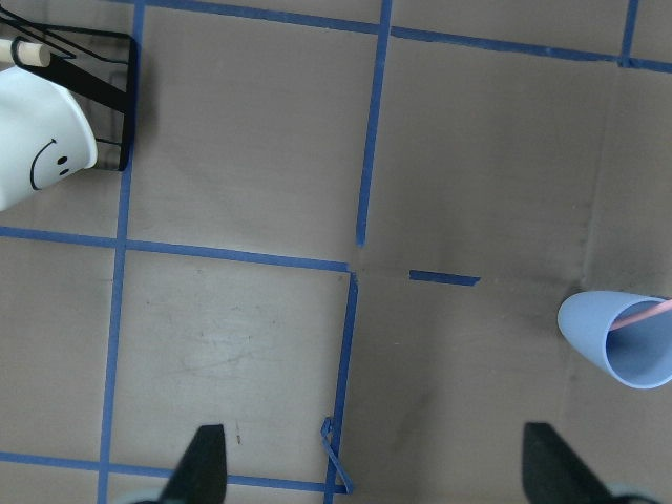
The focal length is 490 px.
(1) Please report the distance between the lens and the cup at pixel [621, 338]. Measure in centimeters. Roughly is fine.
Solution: 49 cm
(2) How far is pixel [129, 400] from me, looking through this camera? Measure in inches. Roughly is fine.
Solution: 20 in
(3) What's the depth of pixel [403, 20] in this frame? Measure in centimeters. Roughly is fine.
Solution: 48 cm
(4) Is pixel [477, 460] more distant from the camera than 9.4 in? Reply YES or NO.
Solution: YES
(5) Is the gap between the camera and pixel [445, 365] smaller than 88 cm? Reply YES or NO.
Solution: YES
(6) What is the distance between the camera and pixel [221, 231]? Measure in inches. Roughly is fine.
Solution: 19 in
